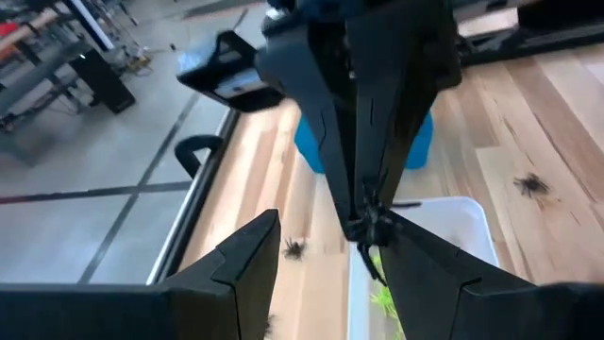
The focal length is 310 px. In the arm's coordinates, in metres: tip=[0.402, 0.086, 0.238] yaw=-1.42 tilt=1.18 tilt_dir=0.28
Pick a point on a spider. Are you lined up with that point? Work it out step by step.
Spider: pixel (371, 227)
Spot straight below the gripper: (332, 225)
Gap right in the picture ≈ 0.014 m
Gap up in the picture ≈ -0.006 m
Picture right, in the arm's axes = (cos(yaw), sin(yaw)) = (cos(-1.42), sin(-1.42)) = (0.150, -0.989)
Picture up, in the arm's axes = (-sin(yaw), cos(yaw)) = (0.989, 0.150)
Move = gap right * picture right + gap up * picture up = 0.014 * (0.150, -0.989) + (-0.006) * (0.989, 0.150) = (-0.004, -0.015) m
Goal = tip + move = (0.402, 0.086) + (-0.004, -0.015) = (0.398, 0.071) m
Length of the move = sqrt((-0.004)^2 + (-0.015)^2) = 0.016 m
Lined up (within 0.02 m)? 0.016 < 0.02, so yes
